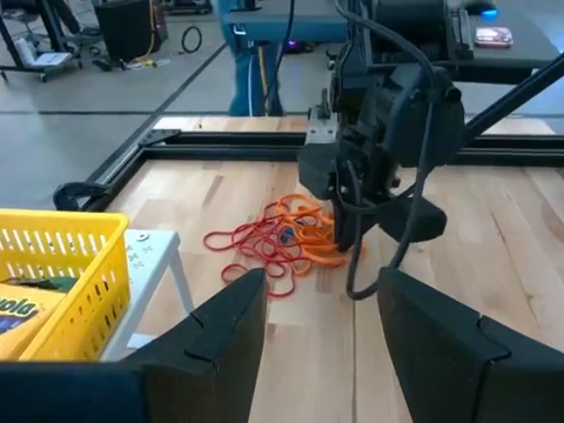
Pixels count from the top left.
So how far away from us is pixel <212, 161> in this picture?
[a] 0.177 meters
[b] 0.342 meters
[c] 0.659 meters

[c]

Compute the depth of pixel <291, 295> in camera coordinates.
[a] 0.808 meters
[b] 0.410 meters

[b]

Camera distance of pixel <214, 127>?
[a] 0.757 meters
[b] 1.659 meters
[c] 0.345 meters

[a]

Which sits in front relative to the camera, pixel <409, 133> or pixel <24, 282>?
[a] pixel <24, 282>
[b] pixel <409, 133>

[a]

Pixel <60, 160> vs pixel <219, 173>, which is nearer the lens?
[a] pixel <219, 173>
[b] pixel <60, 160>

[a]

